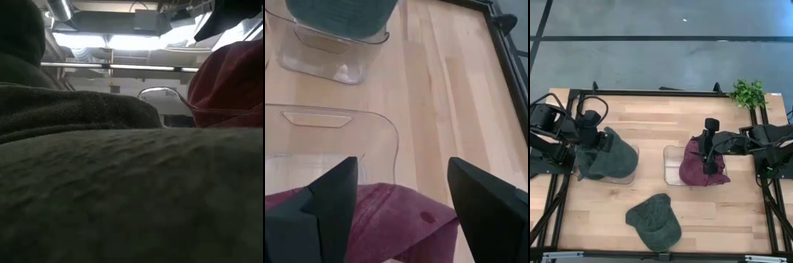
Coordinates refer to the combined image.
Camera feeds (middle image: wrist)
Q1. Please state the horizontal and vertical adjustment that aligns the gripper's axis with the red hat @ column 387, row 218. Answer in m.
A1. Left by 0.005 m, down by 0.036 m.

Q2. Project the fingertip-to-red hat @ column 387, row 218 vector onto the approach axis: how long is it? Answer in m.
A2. About 0.012 m.

